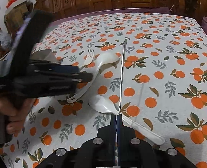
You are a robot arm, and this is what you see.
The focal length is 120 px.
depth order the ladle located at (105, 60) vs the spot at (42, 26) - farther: the ladle located at (105, 60)
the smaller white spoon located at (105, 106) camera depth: 0.211 meters
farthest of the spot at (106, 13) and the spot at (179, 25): the spot at (106, 13)
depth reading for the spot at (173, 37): 0.315 meters
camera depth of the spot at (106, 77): 0.261 meters
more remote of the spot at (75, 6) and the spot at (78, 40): the spot at (75, 6)
